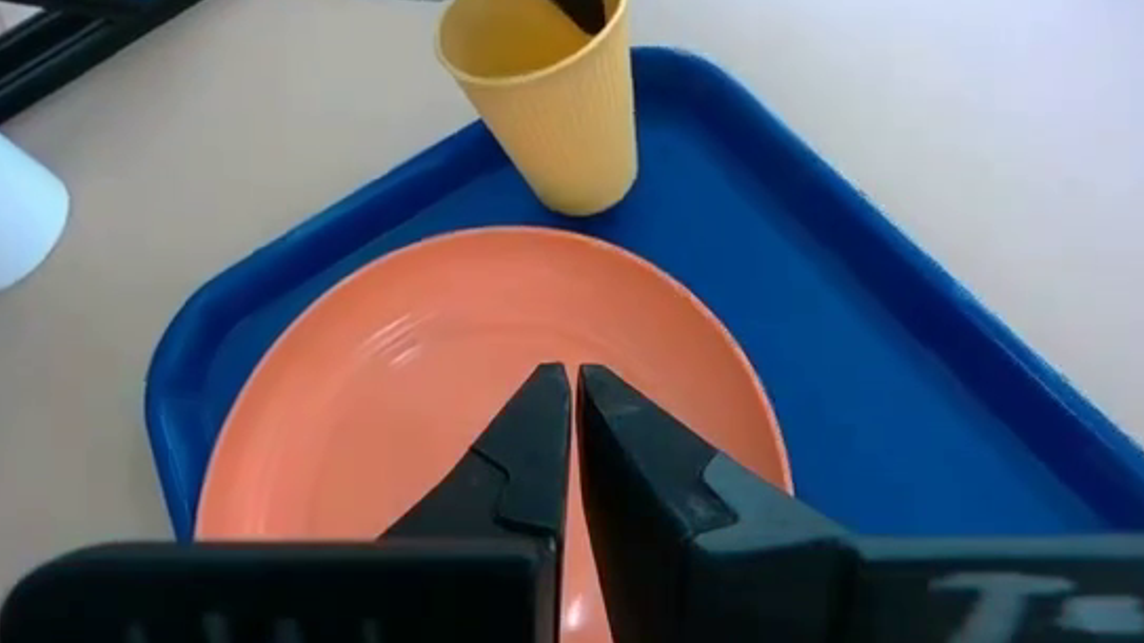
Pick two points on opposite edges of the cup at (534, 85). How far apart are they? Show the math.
Actual span ≈ 7.8 cm
Opposite edges: (462, 90), (633, 80)
Apparent span = √((633 - 462)² + (90 - 80)²) = 171 px
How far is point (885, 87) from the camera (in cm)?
37.8
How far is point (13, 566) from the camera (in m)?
0.36
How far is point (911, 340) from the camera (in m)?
0.31
